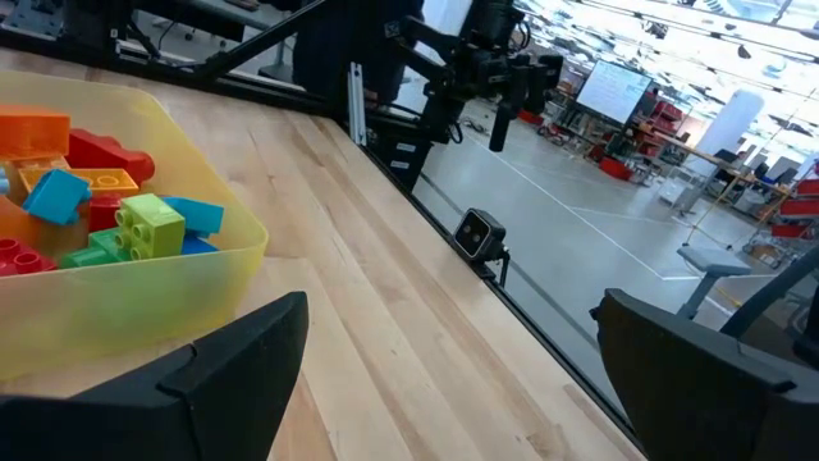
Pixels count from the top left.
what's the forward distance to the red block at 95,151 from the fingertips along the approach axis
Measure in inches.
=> ~9.2 inches.
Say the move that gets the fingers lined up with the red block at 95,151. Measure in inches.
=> 10.4 inches left, 0.2 inches up.
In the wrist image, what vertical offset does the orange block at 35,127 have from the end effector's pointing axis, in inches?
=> 1.1 inches up.
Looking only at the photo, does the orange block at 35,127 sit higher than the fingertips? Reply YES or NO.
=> YES.
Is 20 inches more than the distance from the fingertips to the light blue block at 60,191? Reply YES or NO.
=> YES.
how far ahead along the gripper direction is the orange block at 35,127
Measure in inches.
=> ~7.7 inches.
